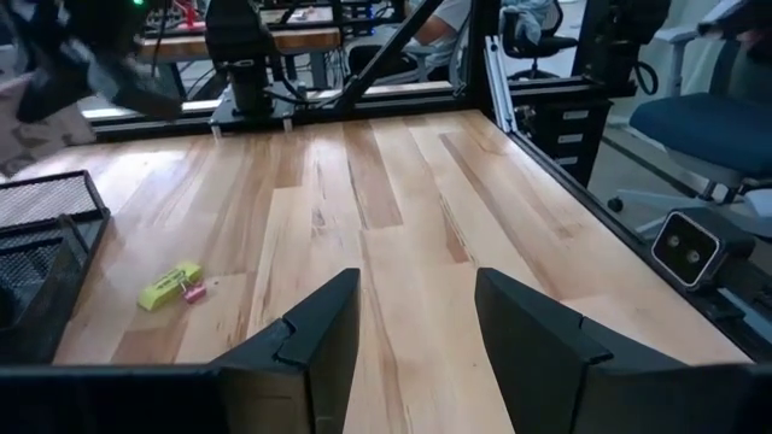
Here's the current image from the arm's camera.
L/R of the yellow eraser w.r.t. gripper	left
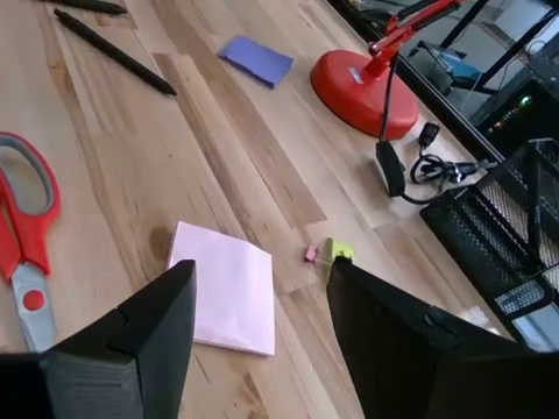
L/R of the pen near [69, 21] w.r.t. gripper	left
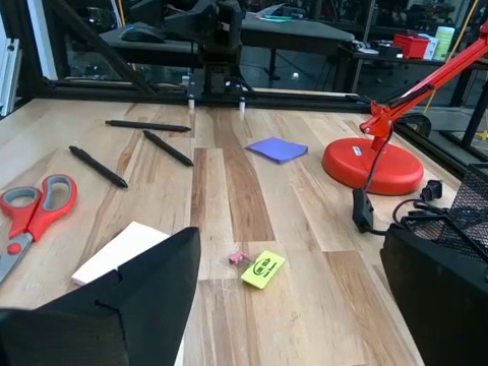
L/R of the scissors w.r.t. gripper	left
